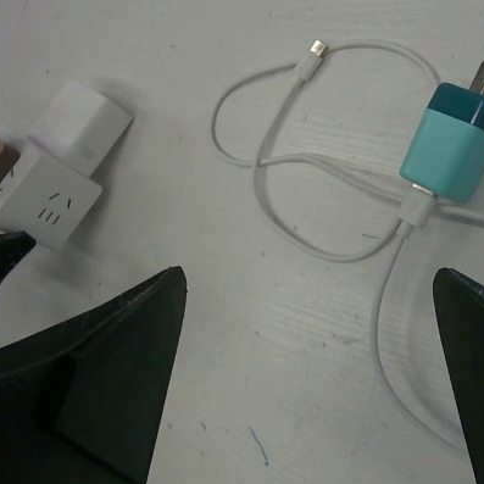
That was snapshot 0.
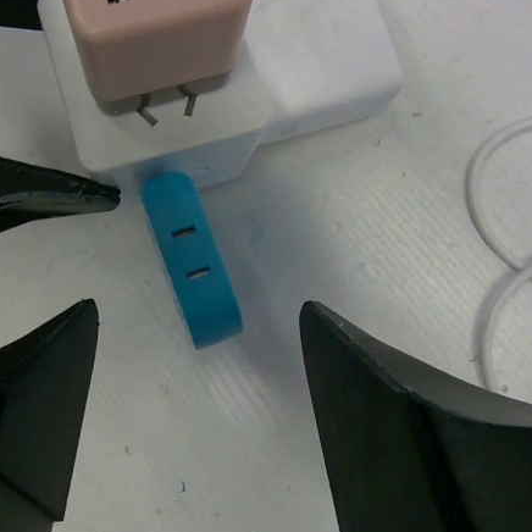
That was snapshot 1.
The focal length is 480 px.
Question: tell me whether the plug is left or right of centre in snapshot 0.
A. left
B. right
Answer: B

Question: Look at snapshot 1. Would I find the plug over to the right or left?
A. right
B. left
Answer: B

